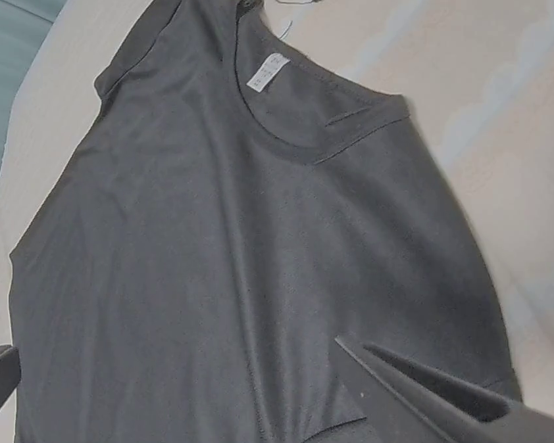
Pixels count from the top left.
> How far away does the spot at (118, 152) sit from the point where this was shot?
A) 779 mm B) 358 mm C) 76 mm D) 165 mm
B)
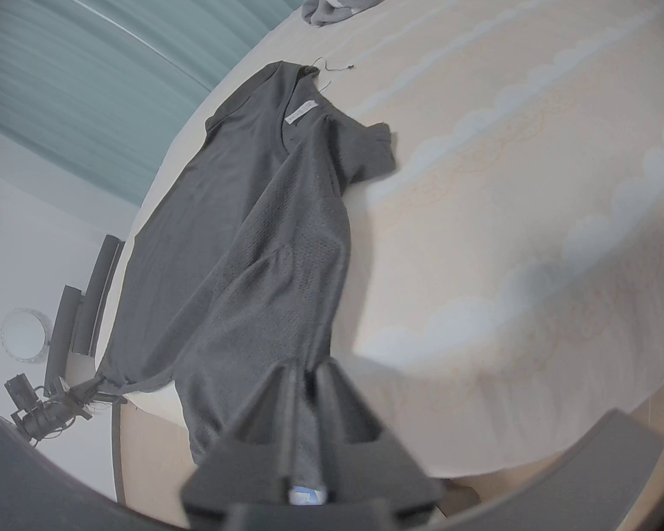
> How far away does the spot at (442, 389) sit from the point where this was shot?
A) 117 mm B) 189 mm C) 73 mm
C)
